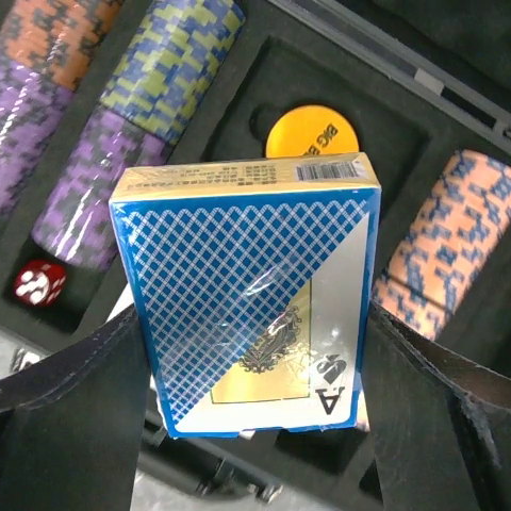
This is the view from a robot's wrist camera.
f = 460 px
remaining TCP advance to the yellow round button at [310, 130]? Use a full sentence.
In the pointing direction, the distance still to close between the jaws and the yellow round button at [310, 130] is 110 mm.
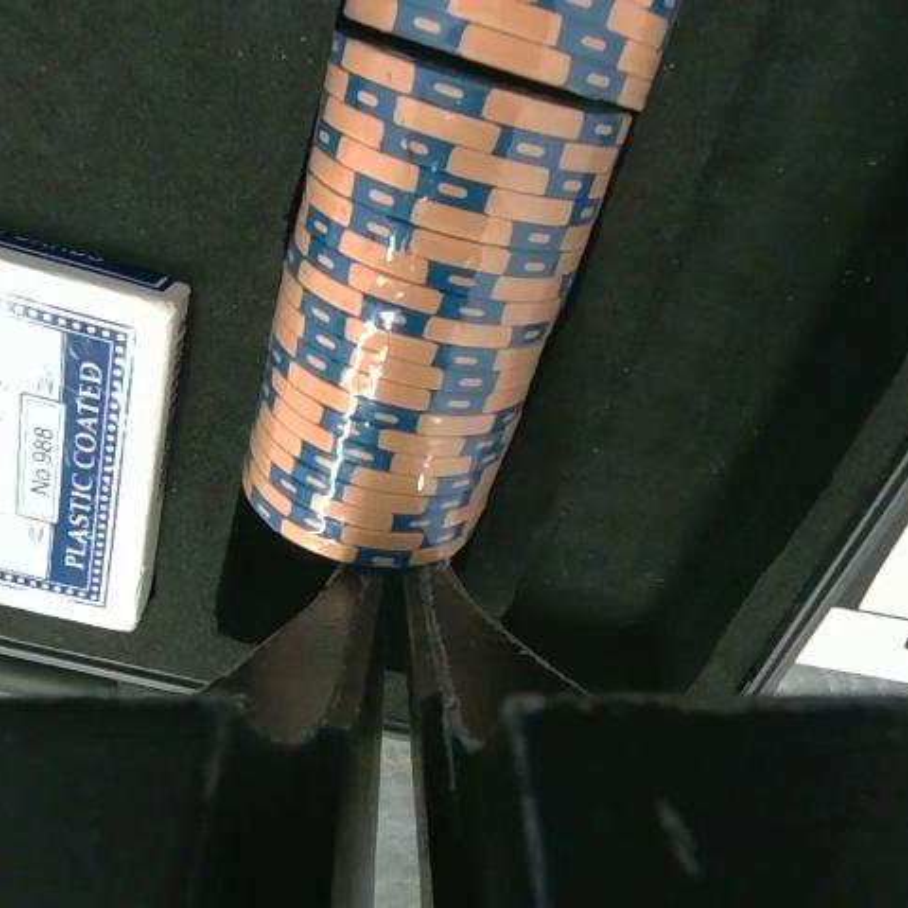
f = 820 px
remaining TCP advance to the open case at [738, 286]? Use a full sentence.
In the pointing direction, the distance still to close between the jaws and the open case at [738, 286] is 30 mm.
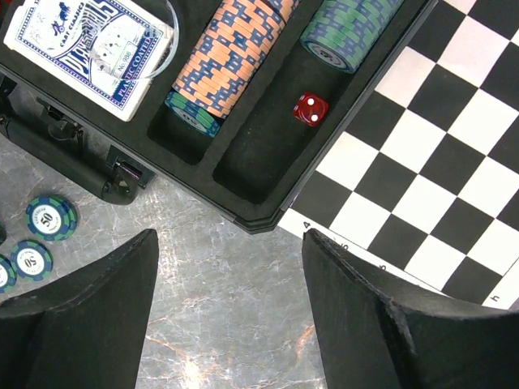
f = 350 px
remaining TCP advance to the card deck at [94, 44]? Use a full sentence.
In the pointing direction, the distance still to close between the jaws and the card deck at [94, 44] is 125 mm.
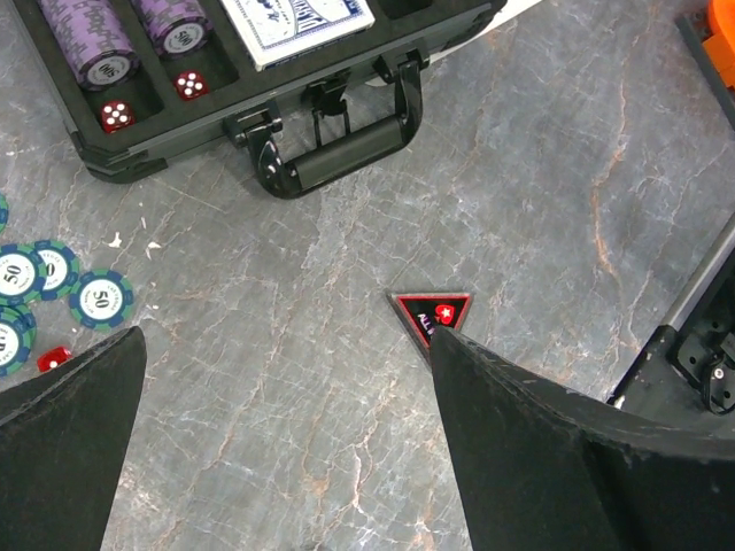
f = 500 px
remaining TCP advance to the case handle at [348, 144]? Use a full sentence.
In the pointing direction, the distance still to close between the jaws and the case handle at [348, 144] is 217 mm.
